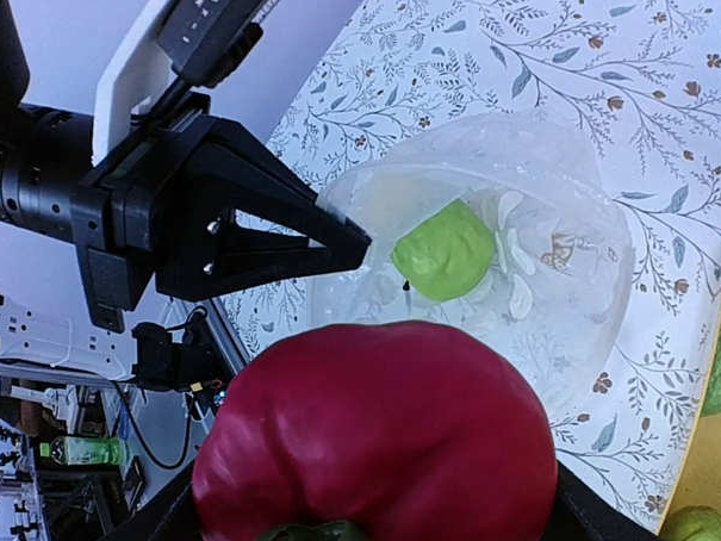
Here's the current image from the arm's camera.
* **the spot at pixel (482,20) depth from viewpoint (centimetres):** 38.9
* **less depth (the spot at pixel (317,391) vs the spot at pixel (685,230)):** spot at pixel (317,391)
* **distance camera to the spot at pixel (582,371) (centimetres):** 26.5
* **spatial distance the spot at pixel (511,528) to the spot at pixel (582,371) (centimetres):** 24.1
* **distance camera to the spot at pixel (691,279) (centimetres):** 22.5
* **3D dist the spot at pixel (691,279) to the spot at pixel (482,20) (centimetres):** 35.0
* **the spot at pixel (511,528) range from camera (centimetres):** 6.6
